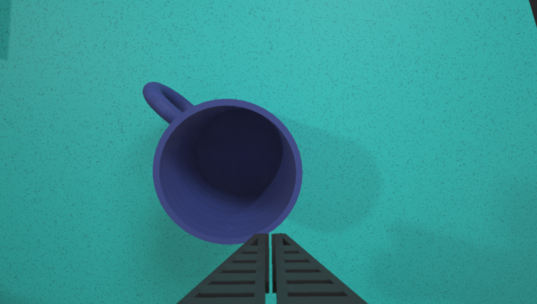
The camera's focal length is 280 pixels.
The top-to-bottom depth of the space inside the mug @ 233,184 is 3 inches.
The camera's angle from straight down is 9°.
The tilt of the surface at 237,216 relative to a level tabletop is 89°.
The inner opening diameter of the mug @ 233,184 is 3 inches.
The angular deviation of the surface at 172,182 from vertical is 1°.
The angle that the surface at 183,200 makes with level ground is 89°.
